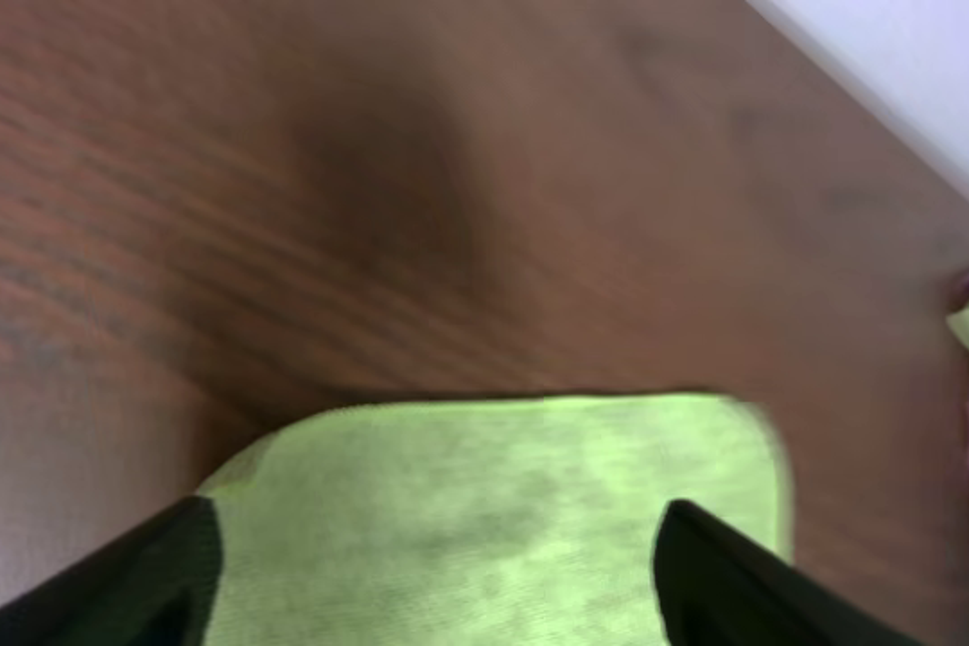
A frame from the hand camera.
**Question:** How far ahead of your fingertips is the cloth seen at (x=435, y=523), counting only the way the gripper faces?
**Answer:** 10.2 cm

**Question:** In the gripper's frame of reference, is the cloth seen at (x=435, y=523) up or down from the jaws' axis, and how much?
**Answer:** 10.0 cm down

